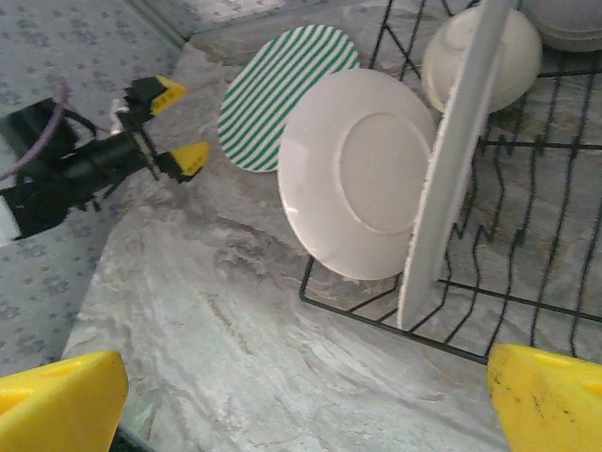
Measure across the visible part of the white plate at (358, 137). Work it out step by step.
Real size ≈ 18.7 cm
Edge pixels: (327, 267), (374, 72)
Size in the image = sqrt((374 - 327)^2 + (267 - 72)^2) = 201 px
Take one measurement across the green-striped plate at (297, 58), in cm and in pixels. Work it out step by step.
Real size ≈ 25.5 cm
Edge pixels: (228, 157), (332, 27)
Size in the image = sqrt((332 - 228)^2 + (157 - 27)^2) = 166 px
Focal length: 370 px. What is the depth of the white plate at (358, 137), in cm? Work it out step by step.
Distance from the camera = focal length * real size / size in the image = 370 * 18.7 / 201 = 34.4 cm
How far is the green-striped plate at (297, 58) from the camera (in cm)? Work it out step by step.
Distance from the camera = focal length * real size / size in the image = 370 * 25.5 / 166 = 56.8 cm
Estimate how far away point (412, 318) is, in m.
0.24
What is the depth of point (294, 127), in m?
0.31
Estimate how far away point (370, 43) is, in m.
0.52
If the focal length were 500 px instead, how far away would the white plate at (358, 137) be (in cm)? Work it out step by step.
Distance from the camera = focal length * real size / size in the image = 500 * 18.7 / 201 = 46.5 cm
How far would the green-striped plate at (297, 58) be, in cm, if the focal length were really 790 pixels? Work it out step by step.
Distance from the camera = focal length * real size / size in the image = 790 * 25.5 / 166 = 121.4 cm
